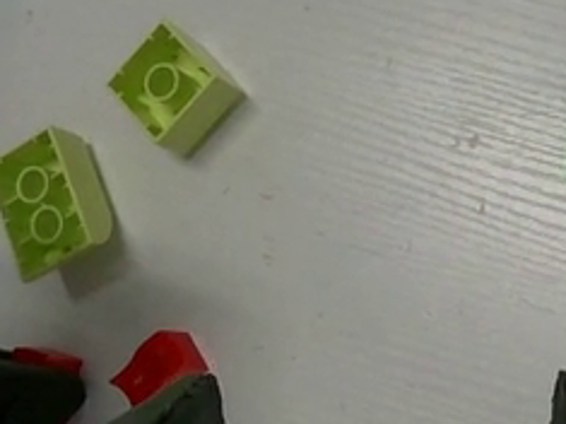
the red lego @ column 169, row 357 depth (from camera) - 13 in.
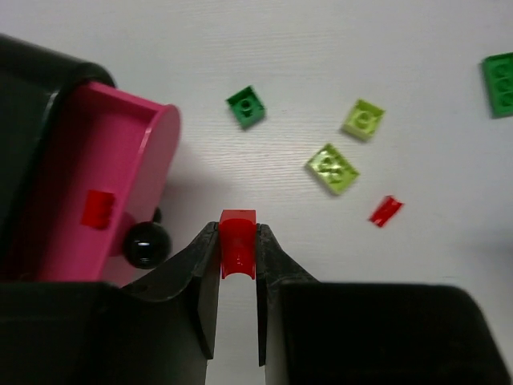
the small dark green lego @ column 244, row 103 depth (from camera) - 13 in.
